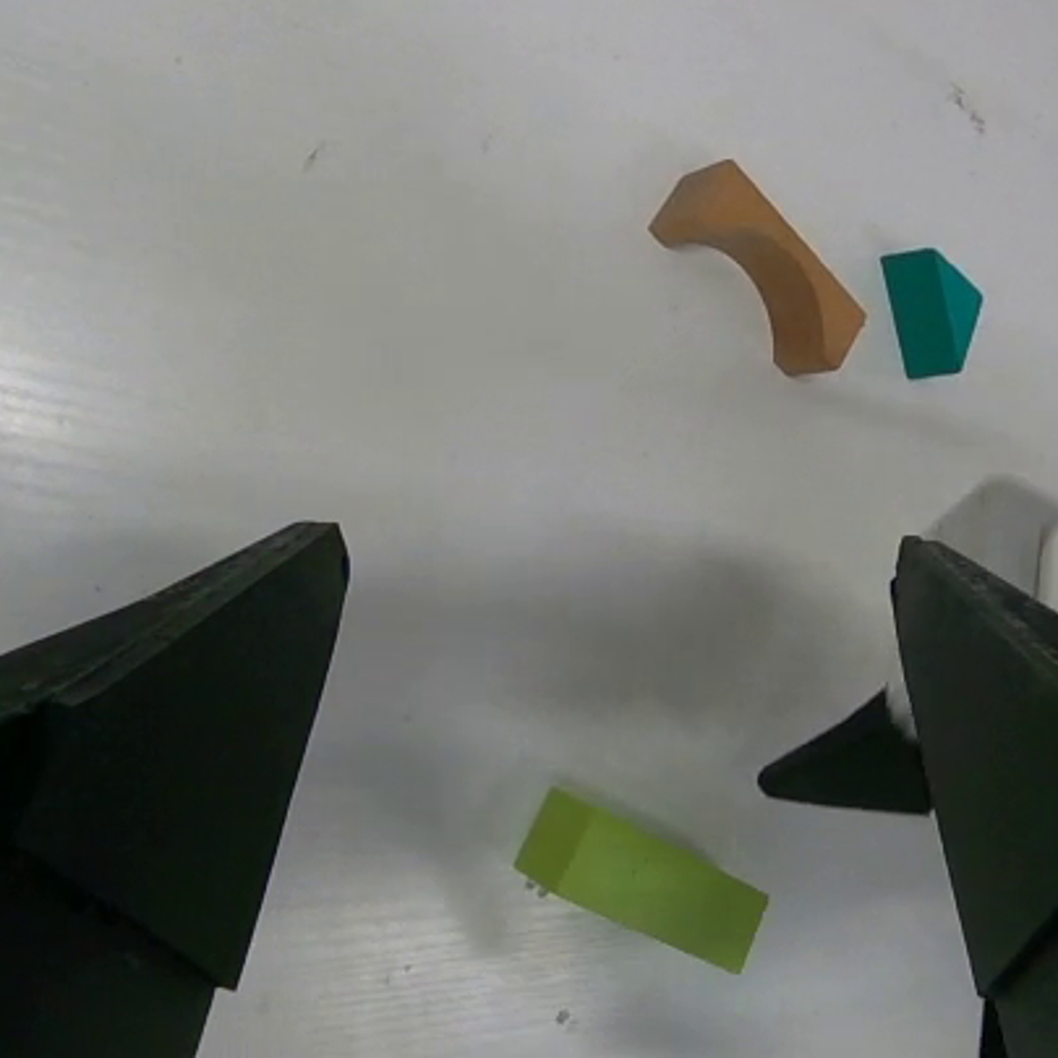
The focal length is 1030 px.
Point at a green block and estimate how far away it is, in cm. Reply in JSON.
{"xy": [641, 876], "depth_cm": 28.7}
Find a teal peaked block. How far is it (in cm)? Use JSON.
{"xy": [931, 312], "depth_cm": 37.8}
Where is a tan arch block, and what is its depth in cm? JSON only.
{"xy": [766, 265], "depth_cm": 34.0}
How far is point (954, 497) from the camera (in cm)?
41.0
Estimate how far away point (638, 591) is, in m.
0.32
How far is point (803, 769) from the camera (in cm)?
29.5
